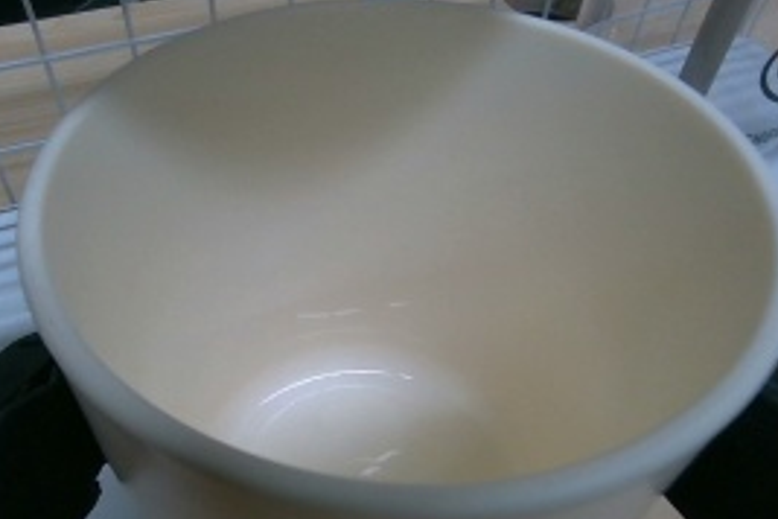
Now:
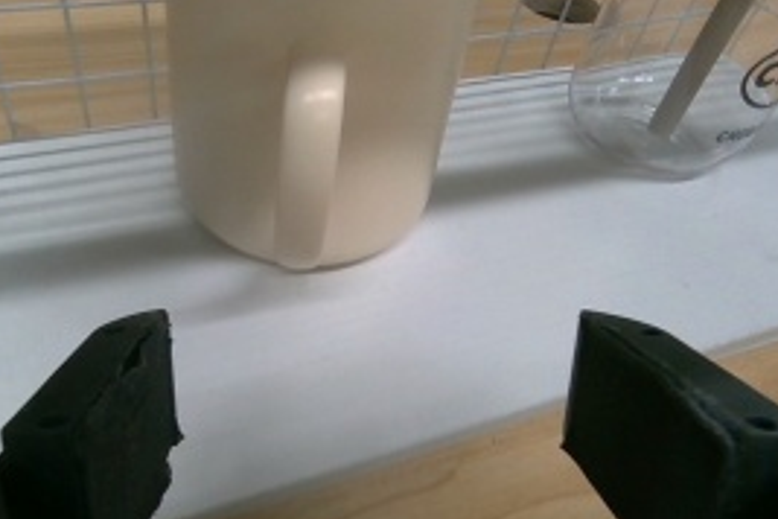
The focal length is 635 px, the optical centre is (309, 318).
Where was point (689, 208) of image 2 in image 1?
hidden
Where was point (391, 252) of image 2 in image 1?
hidden
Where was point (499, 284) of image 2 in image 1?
hidden
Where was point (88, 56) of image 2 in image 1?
[29, 119]
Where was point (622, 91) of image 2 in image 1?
hidden
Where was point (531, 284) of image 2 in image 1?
hidden
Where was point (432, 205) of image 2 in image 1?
hidden
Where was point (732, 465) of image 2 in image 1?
on the gripper
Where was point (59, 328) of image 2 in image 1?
out of view
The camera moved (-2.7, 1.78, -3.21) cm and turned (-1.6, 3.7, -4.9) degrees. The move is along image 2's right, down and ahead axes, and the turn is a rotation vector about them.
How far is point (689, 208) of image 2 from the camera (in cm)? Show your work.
In image 1: hidden, so can't triangulate
Depth by eye ≈ 23.6 cm
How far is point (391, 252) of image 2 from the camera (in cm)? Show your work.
In image 1: hidden, so can't triangulate
Depth by eye ≈ 20.7 cm
